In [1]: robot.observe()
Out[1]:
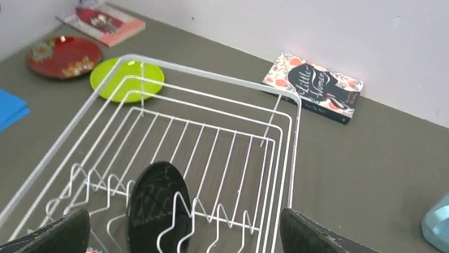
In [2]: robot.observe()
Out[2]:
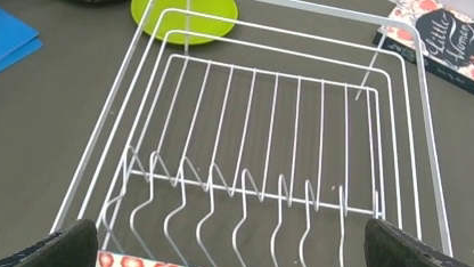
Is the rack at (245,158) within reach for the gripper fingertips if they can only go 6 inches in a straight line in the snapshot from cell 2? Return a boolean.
false
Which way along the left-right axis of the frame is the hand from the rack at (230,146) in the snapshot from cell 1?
left
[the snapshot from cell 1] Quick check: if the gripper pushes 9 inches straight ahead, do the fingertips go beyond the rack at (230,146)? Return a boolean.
false
